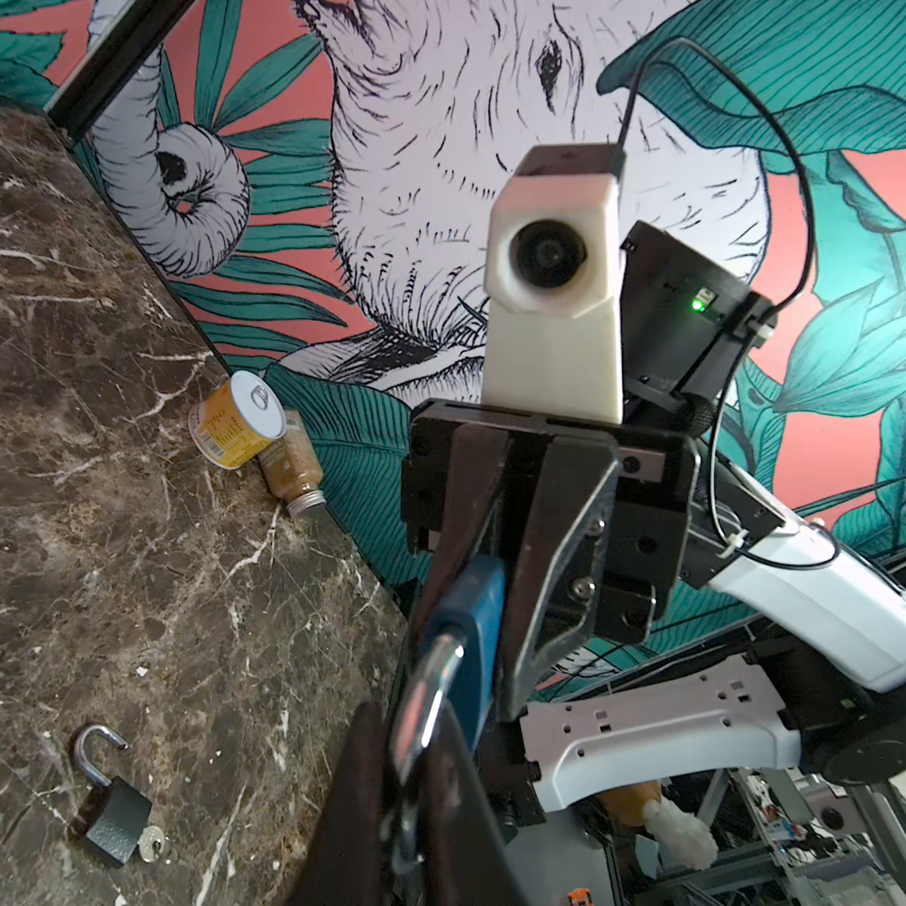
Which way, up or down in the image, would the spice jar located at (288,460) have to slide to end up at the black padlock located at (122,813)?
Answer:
down
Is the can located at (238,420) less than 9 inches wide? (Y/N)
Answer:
Y
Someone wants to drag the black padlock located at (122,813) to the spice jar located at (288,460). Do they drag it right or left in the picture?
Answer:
right
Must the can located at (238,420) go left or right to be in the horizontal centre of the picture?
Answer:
right
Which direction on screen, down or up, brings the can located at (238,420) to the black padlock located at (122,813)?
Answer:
down
